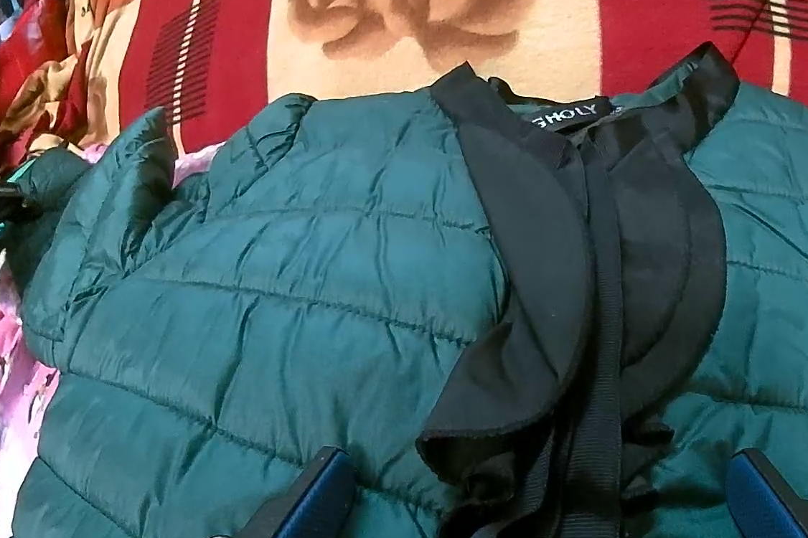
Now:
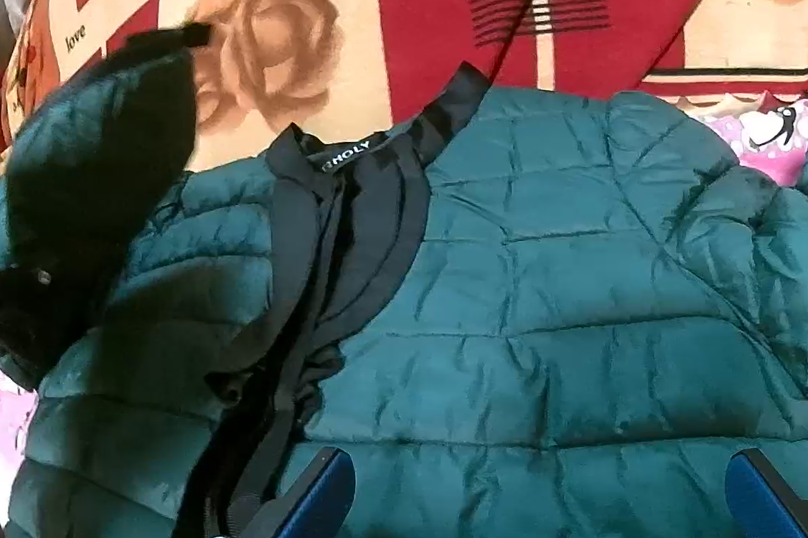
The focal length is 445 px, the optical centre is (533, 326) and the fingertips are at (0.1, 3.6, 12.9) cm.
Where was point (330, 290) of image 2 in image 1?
[624, 308]
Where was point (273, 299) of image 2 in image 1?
[520, 306]
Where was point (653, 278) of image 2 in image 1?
out of view
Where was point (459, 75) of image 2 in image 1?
[706, 57]
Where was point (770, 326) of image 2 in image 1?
out of view
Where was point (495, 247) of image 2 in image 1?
out of view
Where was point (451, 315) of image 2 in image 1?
[786, 375]
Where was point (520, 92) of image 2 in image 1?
[771, 95]
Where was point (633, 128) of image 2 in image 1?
out of view
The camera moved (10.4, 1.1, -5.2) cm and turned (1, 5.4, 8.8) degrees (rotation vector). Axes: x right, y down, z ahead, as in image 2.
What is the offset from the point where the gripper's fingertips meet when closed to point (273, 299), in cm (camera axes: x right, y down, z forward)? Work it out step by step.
Match in image 1: (520, 306)
Lens distortion: too large to triangulate
Depth by eye: about 18.2 cm
Right of the camera: about -12.2 cm
Down from the camera: about -1.3 cm
Offset = (right, down, depth) - fingertips = (-12.2, -1.3, 18.2) - (0.1, 3.6, 12.9) = (-12.3, -4.9, 5.3) cm
Between the fingers? no
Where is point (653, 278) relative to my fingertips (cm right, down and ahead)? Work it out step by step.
Match in image 1: out of view, so can't triangulate
Depth by eye: about 17.6 cm
Right of the camera: about 4.9 cm
Down from the camera: about -1.9 cm
Offset = (right, down, depth) - fingertips = (4.9, -1.9, 17.6) - (0.1, 3.6, 12.9) = (4.8, -5.5, 4.7) cm
Between the fingers? no
